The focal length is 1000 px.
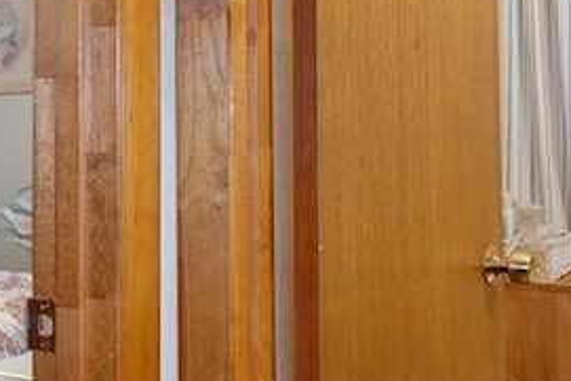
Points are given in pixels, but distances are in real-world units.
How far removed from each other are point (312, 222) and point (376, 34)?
0.93 ft

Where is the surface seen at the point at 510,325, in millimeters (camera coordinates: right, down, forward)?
(478, 286, 2262)

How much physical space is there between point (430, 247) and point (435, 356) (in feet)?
0.50

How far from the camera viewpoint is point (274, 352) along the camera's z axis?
3.78 ft

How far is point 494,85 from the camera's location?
1763 millimetres

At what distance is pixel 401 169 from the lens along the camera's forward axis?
52.9 inches

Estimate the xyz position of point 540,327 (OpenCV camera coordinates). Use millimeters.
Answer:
(534, 287, 2240)

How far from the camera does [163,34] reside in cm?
106

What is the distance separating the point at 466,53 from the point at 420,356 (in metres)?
0.50

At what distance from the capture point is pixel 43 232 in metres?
1.03

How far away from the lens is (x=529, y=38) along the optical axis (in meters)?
2.92

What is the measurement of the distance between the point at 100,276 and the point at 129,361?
0.30ft

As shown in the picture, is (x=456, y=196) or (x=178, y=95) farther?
(x=456, y=196)

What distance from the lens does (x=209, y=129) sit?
1.06 m

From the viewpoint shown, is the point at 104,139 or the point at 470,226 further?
the point at 470,226

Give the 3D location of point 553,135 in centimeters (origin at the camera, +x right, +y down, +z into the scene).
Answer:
(74, -16, 293)

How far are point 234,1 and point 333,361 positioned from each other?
418 mm

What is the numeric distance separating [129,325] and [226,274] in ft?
0.39

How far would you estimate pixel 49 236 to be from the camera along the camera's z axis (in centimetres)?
102

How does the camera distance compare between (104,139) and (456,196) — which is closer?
(104,139)

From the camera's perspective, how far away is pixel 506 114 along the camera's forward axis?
2.97 meters
